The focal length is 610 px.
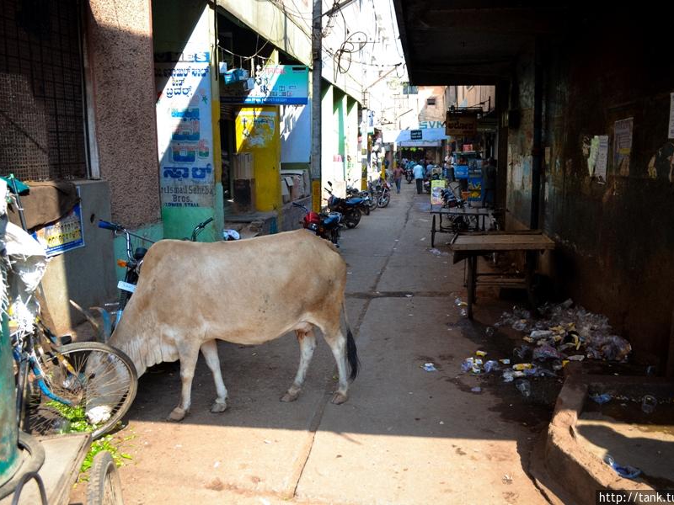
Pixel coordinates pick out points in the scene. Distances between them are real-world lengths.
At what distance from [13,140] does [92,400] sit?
10.3 feet

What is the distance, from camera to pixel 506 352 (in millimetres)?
6578

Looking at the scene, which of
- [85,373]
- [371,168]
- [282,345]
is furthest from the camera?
[371,168]

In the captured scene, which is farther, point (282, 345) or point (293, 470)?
point (282, 345)

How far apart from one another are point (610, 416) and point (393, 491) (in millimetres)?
1771

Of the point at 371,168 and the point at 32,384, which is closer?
the point at 32,384

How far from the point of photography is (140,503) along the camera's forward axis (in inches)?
152

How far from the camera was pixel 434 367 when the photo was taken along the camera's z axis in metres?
6.16

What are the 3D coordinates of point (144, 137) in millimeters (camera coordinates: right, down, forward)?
(-2541, -1519, 8141)

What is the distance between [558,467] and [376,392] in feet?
6.43

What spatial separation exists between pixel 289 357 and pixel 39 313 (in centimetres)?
277

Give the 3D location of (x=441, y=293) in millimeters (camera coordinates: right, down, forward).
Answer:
(1604, 624, 9340)

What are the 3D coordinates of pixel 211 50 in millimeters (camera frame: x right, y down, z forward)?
(-1970, -3180, 9693)

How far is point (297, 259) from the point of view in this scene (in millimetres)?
5190

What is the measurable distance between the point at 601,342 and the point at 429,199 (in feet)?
74.4

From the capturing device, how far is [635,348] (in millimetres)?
5747

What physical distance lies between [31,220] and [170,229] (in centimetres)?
420

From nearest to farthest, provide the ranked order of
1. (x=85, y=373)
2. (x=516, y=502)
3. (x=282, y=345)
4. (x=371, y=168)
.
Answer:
(x=516, y=502), (x=85, y=373), (x=282, y=345), (x=371, y=168)

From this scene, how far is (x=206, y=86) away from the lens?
9.72 m

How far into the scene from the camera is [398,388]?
5639 millimetres

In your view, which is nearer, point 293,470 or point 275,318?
point 293,470

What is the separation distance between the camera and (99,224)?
5543mm

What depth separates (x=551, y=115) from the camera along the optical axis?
910 cm
